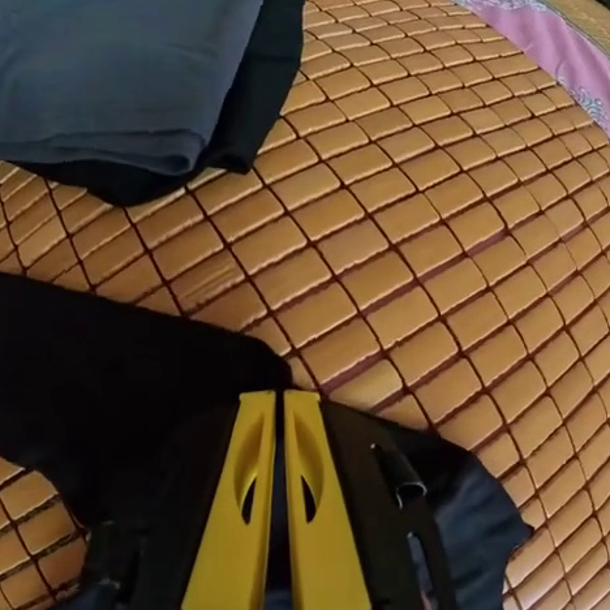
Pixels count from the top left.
What's the length of the vector from the spot at pixel (434, 114) to the spot at pixel (123, 322) (m)? Digits only.
Answer: 0.264
Need the closer of the spot at pixel (432, 133) and the spot at pixel (111, 416) to the camera.
Answer: spot at pixel (111, 416)
Tell me the distance from the camera to the spot at pixel (434, 114). In m, please. Digits only.
Answer: 0.261
Looking at this photo, what's the depth of the spot at pixel (566, 159) (m)? Digits only.
Answer: 0.262
